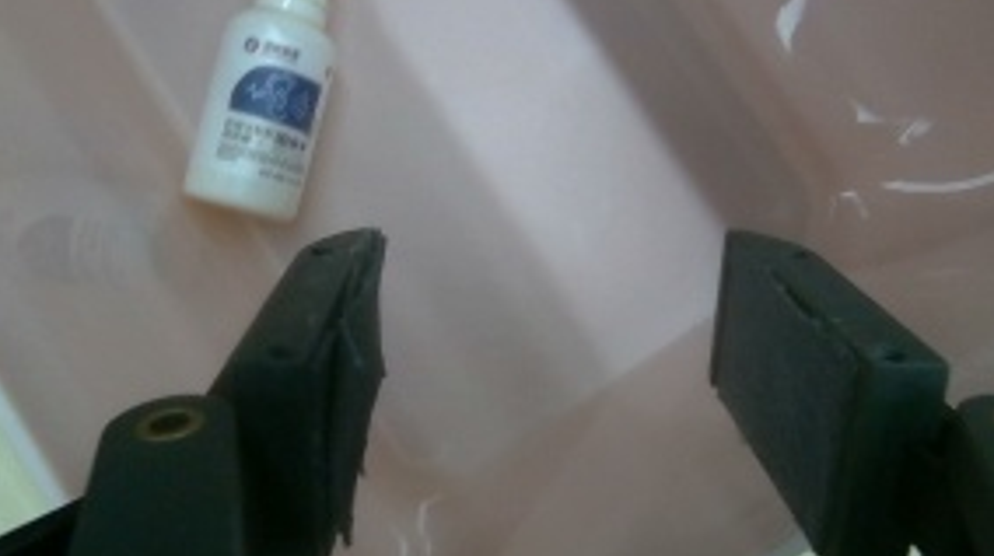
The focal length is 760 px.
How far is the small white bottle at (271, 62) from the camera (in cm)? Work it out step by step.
Actual span ≈ 2.8 cm
Edges: (222, 49), (330, 78)
Span in the image = sqrt((330 - 222)^2 + (78 - 49)^2) = 112 px
Depth = focal length * actual span / span in the image = 760 * 2.8 / 112 = 19.0 cm
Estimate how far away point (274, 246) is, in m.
0.221
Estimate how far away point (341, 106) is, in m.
0.224
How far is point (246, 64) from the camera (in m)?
0.189
